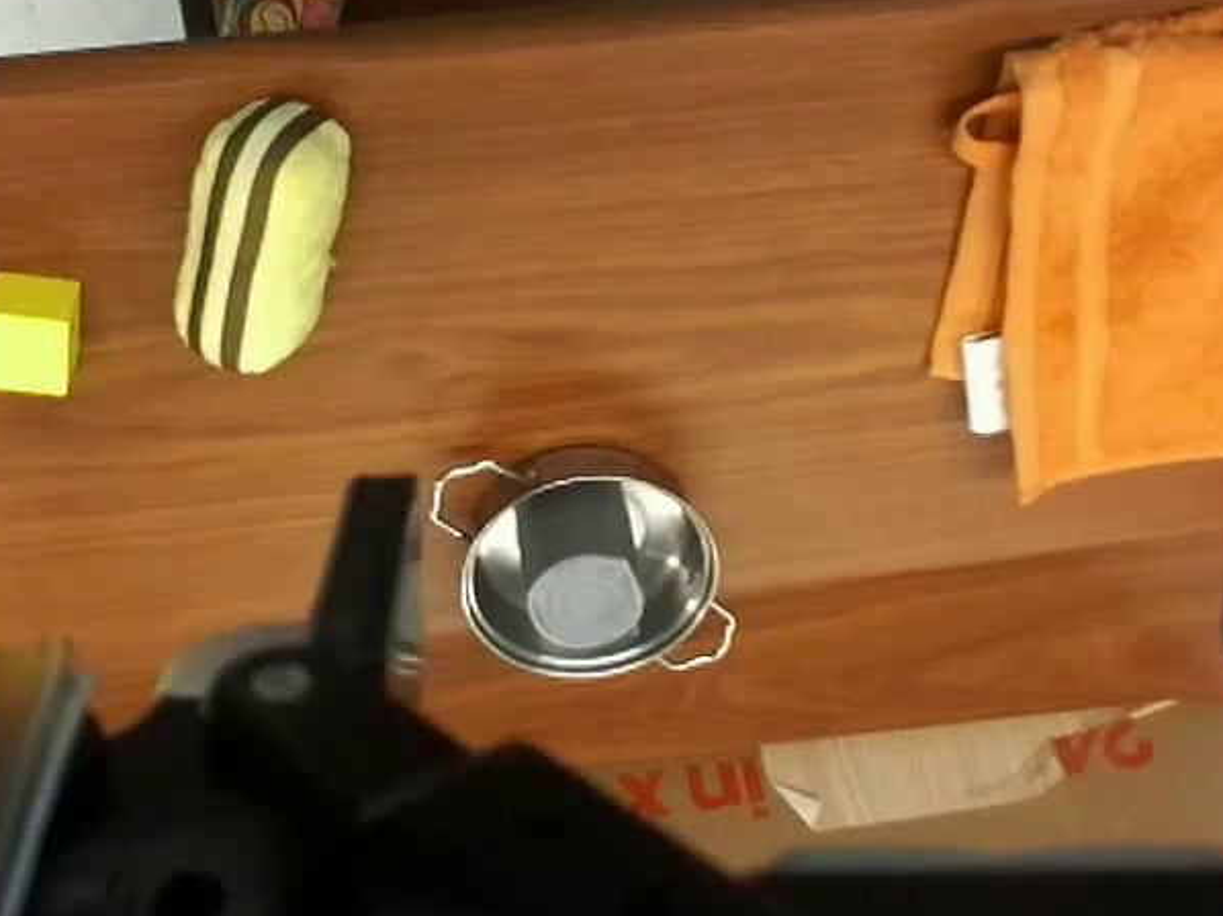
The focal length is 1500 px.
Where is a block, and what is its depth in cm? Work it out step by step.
Position in the image: (33, 305)
Edge pixels: (23, 393), (34, 275)
Size in pixels = sqrt((34 - 23)^2 + (393 - 275)^2) = 119 px
True size: about 4.1 cm
Depth = focal length * true size / size in pixels = 1500 * 4.1 / 119 = 51.7 cm
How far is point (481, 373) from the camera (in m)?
0.565
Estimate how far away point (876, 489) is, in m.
0.615
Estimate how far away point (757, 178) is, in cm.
53.3
